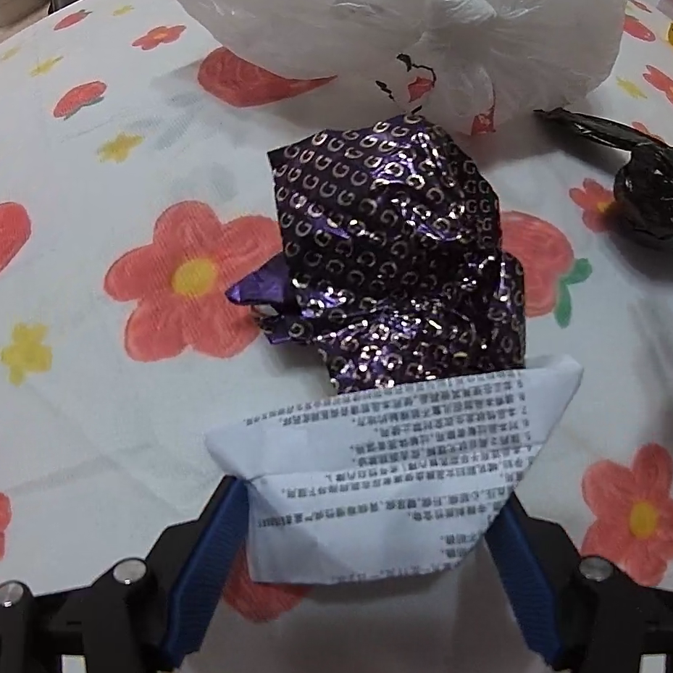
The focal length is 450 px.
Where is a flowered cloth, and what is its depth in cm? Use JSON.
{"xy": [12, 332], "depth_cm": 13.2}
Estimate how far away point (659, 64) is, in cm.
25.5
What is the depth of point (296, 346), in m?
0.139
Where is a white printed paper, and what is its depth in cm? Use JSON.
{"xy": [374, 482], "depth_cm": 10.2}
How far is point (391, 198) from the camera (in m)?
0.112
